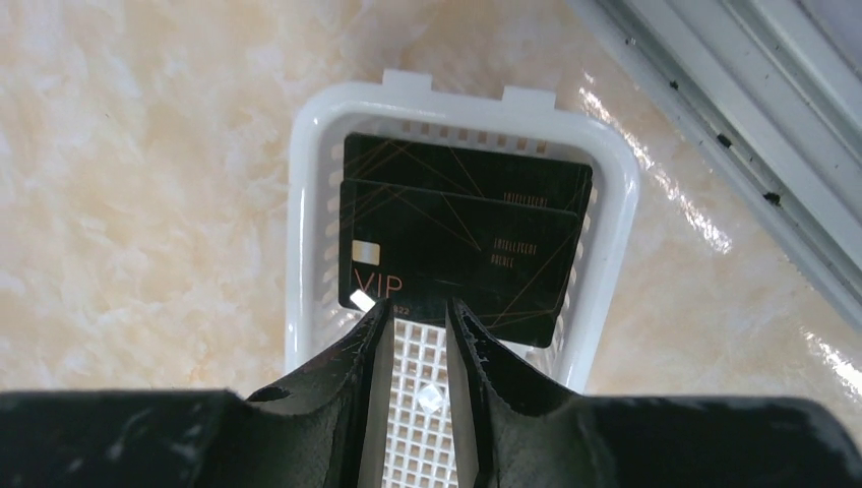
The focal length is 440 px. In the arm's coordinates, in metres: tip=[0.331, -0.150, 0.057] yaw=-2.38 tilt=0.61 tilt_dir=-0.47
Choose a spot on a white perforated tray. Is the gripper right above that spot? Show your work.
White perforated tray: at (515, 124)
Where the gripper would land: (432, 285)
Error right in the image ≈ 0.028 m
Error up in the image ≈ 0.060 m
Image right, in the arm's axes = (cos(yaw), sin(yaw)) = (cos(-2.38), sin(-2.38)) = (-0.724, -0.690)
Image up, in the arm's axes = (-sin(yaw), cos(yaw)) = (0.690, -0.724)
Move = error right × image right + error up × image up = 0.028 × (-0.724, -0.690) + 0.060 × (0.690, -0.724) = (0.021, -0.063) m
Target = tip + move = (0.331, -0.150) + (0.021, -0.063) = (0.352, -0.213) m
Length of the move = √(0.021² + (-0.063)²) = 0.066 m
Lined up (within 0.02 m)? 0.066 ≥ 0.02, so no
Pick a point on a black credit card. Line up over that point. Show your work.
Black credit card: at (435, 244)
Where the gripper would land: (432, 285)
Error right in the image ≈ 0.001 m
Error up in the image ≈ 0.017 m
Image right, in the arm's axes = (cos(yaw), sin(yaw)) = (cos(-2.38), sin(-2.38)) = (-0.724, -0.690)
Image up, in the arm's axes = (-sin(yaw), cos(yaw)) = (0.690, -0.724)
Move = error right × image right + error up × image up = 0.001 × (-0.724, -0.690) + 0.017 × (0.690, -0.724) = (0.011, -0.013) m
Target = tip + move = (0.331, -0.150) + (0.011, -0.013) = (0.342, -0.163) m
Length of the move = √(0.011² + (-0.013)²) = 0.017 m
Lined up to begin with (within 0.02 m)? 0.017 < 0.02, so yes
